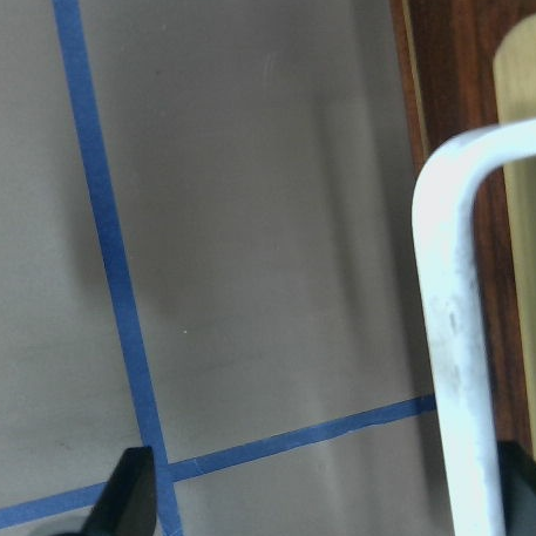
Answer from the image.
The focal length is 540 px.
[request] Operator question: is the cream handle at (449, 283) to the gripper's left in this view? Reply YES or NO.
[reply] NO.
